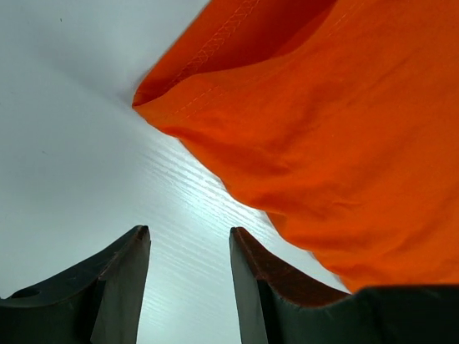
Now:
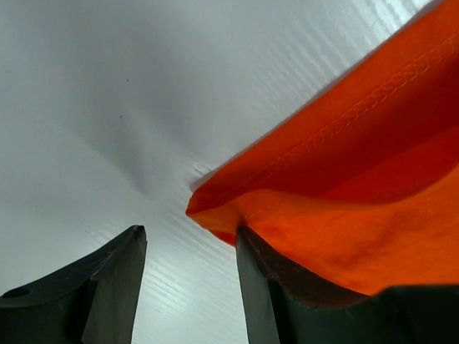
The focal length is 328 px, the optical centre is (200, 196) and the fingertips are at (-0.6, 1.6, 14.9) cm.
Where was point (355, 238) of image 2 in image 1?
[286, 119]
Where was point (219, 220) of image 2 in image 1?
[163, 114]
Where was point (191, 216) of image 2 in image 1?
[137, 110]
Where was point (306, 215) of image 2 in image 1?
[240, 102]
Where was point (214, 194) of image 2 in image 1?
[156, 87]
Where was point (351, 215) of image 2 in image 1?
[278, 98]
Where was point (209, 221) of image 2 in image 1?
[155, 116]
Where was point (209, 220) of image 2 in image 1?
[154, 115]
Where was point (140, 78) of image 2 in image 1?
out of view
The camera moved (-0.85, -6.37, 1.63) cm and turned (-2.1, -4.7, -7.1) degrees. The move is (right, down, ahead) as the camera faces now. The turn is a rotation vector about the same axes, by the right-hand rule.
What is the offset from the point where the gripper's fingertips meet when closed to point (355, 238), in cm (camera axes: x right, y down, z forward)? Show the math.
Same point in image 1: (286, 119)
Lens distortion: small
Without the rotation = (286, 119) rotated by (2.1, 4.7, 7.1) degrees = (326, 117)
Parallax in y = 117 - 238 = -121 px
Pixels from centre = 117 - 196 = -79 px
Depth = (focal length × move down - pixels from centre × move ahead) / parallax = (328 × (-6.37) - (-79) × 1.63) / (-121) = (-2089.36 - (-128.77)) / (-121) = -1960.59 / (-121) = 16.2 cm
Right of the camera = (x - centre x) × depth / focal length = (355 - 200) × 16.2 / 328 = 7.7 cm
Down from the camera = (y - centre y) × depth / focal length = (238 - 196) × 16.2 / 328 = 2.1 cm
Offset = (right, down, depth) - fingertips = (7.7, 2.1, 16.2) - (-0.6, 1.6, 14.9) = (8.3, 0.5, 1.3) cm
Between the fingers? no
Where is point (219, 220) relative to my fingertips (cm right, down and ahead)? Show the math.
Same point in image 1: (163, 114)
Lens distortion: small
Without the rotation = (163, 114) rotated by (2.1, 4.7, 7.1) degrees = (201, 99)
Parallax in y = 99 - 220 = -121 px
Pixels from centre = 99 - 196 = -97 px
Depth = (focal length × move down - pixels from centre × move ahead) / parallax = (328 × (-6.37) - (-97) × 1.63) / (-121) = (-2089.36 - (-158.11)) / (-121) = -1931.25 / (-121) = 16.0 cm
Right of the camera = (x - centre x) × depth / focal length = (219 - 200) × 16.0 / 328 = 0.9 cm
Down from the camera = (y - centre y) × depth / focal length = (220 - 196) × 16.0 / 328 = 1.2 cm
Offset = (right, down, depth) - fingertips = (0.9, 1.2, 16.0) - (-0.6, 1.6, 14.9) = (1.5, -0.4, 1.1) cm
Between the fingers? maybe
